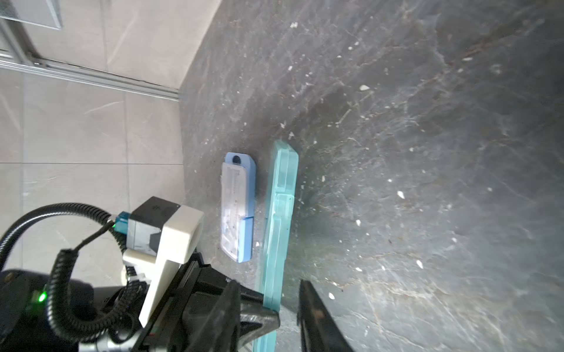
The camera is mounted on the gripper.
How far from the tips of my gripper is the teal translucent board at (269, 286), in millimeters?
84 millimeters
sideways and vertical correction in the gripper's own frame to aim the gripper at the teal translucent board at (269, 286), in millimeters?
left: 3 millimeters, then down: 67 millimeters
